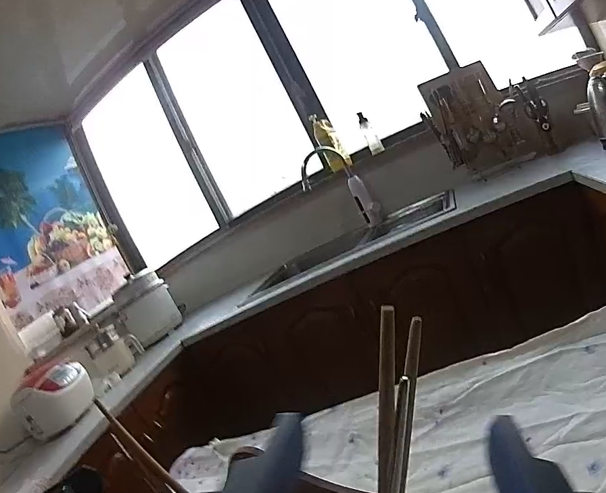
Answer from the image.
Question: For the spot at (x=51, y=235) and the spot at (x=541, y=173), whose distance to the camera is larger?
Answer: spot at (x=51, y=235)

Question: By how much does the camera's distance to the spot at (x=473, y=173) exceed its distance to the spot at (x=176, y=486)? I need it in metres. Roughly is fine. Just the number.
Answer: 1.2

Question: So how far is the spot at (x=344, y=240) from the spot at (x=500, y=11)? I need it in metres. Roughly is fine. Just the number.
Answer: 1.3

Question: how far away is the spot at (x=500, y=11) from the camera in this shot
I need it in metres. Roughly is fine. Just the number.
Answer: 1.5

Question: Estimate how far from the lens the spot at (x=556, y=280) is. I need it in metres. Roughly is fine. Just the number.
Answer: 1.0

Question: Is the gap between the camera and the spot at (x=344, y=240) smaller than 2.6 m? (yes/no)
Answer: Yes

